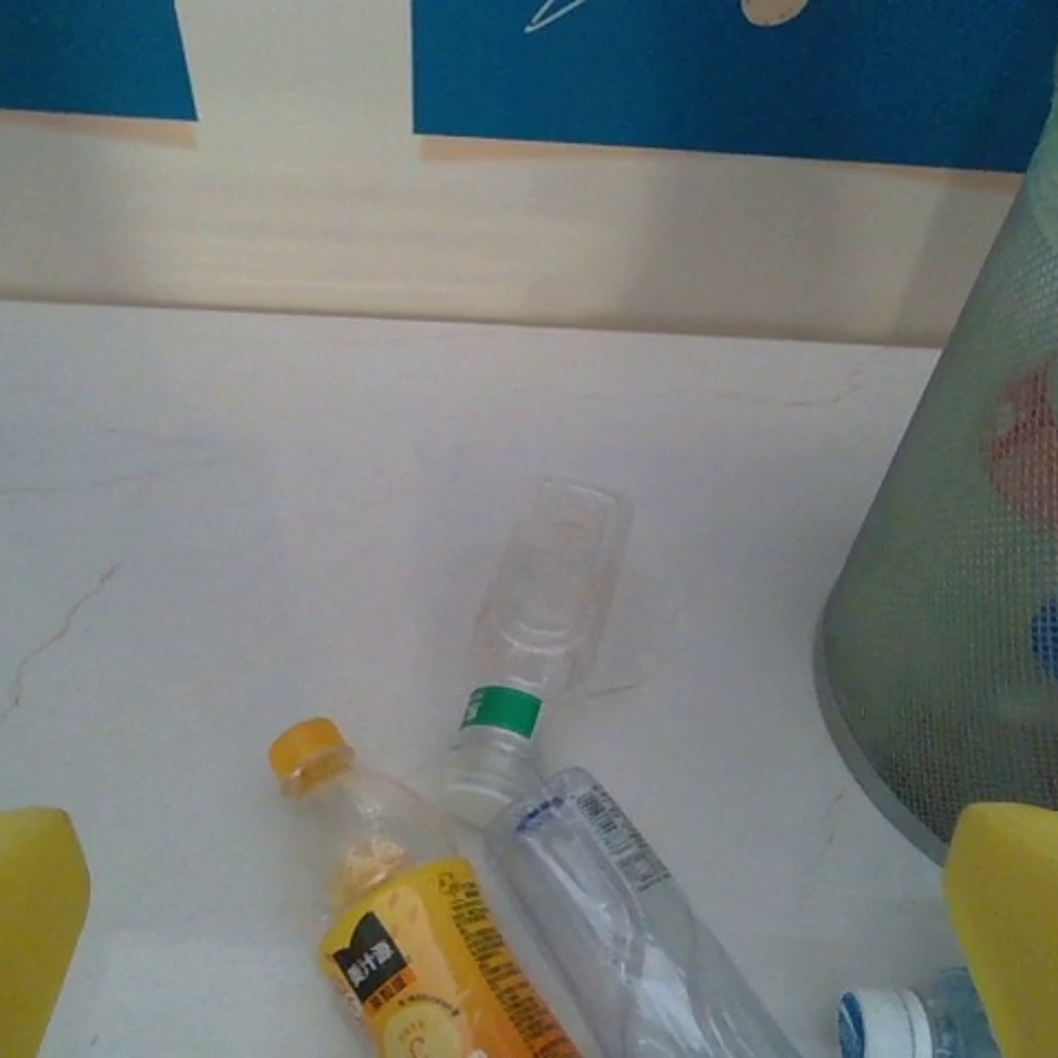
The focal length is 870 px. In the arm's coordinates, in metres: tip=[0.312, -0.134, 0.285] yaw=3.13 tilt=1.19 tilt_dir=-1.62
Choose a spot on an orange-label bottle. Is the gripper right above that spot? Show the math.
Orange-label bottle: at (426, 959)
Going straight down, the gripper lands: below the image
Gap right in the image ~ -0.010 m
Gap up in the image ~ 0.047 m
Image right, in the arm's axes = (cos(yaw), sin(yaw)) = (cos(3.13), sin(3.13)) = (-1.000, 0.012)
Image up, in the arm's axes = (-sin(yaw), cos(yaw)) = (-0.012, -1.000)
Move = gap right * image right + gap up * image up = -0.010 * (-1.000, 0.012) + 0.047 * (-0.012, -1.000) = (0.009, -0.047) m
Goal = tip + move = (0.312, -0.134) + (0.009, -0.047) = (0.321, -0.181) m
Distance to move = sqrt(0.009**2 + (-0.047)**2) = 0.048 m
Lined up (within 0.02 m)? 0.048 >= 0.02, so no
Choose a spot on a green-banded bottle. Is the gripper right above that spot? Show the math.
Green-banded bottle: at (534, 640)
Going straight down, the gripper lands: below the image
Gap right in the image ~ 0.030 m
Gap up in the image ~ 0.177 m
Image right, in the arm's axes = (cos(yaw), sin(yaw)) = (cos(3.13), sin(3.13)) = (-1.000, 0.012)
Image up, in the arm's axes = (-sin(yaw), cos(yaw)) = (-0.012, -1.000)
Move = gap right * image right + gap up * image up = 0.030 * (-1.000, 0.012) + 0.177 * (-0.012, -1.000) = (-0.032, -0.177) m
Goal = tip + move = (0.312, -0.134) + (-0.032, -0.177) = (0.280, -0.311) m
Distance to move = sqrt((-0.032)**2 + (-0.177)**2) = 0.180 m
Lined up (within 0.02 m)? 0.180 >= 0.02, so no
